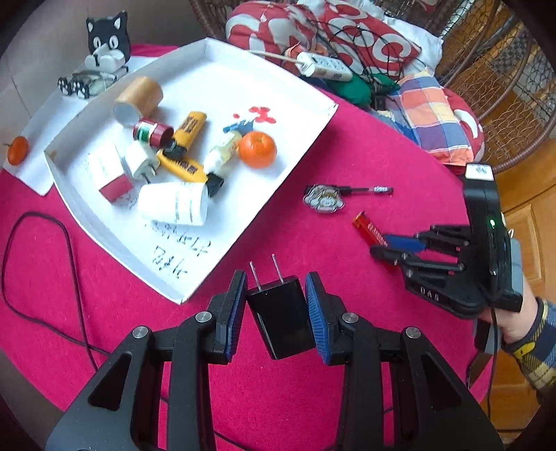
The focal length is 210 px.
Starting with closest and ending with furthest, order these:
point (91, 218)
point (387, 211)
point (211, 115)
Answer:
point (91, 218)
point (211, 115)
point (387, 211)

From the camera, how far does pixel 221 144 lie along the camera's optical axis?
20.2cm

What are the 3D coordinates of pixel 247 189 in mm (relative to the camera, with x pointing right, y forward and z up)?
(-29, 219, 39)

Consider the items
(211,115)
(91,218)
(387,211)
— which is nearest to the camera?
(91,218)

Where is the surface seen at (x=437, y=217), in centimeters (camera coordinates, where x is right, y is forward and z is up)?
(29.2, 30.4, 1.6)

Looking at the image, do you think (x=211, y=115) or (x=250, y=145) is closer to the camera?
(x=250, y=145)

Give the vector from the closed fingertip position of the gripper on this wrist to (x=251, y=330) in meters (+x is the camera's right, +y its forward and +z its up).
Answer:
(-0.021, 0.049, -0.061)

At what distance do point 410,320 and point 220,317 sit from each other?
0.878ft

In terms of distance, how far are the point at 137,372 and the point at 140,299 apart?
0.465ft

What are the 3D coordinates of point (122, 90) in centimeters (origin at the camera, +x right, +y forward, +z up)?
(-20.4, 18.5, 18.2)

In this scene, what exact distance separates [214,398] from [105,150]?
0.866 ft

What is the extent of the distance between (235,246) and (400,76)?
2.467ft

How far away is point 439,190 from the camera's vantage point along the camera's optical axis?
33.1 centimetres

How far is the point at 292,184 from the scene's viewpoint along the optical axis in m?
0.238

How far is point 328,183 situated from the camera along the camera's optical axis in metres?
0.253

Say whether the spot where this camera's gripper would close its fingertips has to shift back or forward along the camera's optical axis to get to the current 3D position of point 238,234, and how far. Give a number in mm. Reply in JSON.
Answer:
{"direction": "forward", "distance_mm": 33}

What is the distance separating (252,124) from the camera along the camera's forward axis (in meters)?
0.233

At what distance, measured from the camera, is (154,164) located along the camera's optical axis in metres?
0.181

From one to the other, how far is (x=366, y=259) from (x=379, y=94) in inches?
19.15

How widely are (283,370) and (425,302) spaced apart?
0.224m

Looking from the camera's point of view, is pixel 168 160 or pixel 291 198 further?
pixel 291 198

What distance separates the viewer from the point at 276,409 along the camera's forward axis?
0.158m

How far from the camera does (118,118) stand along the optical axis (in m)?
0.179

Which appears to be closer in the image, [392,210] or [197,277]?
[197,277]

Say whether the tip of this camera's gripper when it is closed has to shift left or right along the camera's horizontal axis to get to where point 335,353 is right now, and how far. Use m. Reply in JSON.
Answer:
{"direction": "right", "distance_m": 0.022}

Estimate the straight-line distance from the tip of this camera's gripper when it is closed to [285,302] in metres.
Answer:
0.019

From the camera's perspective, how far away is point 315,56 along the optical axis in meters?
0.311
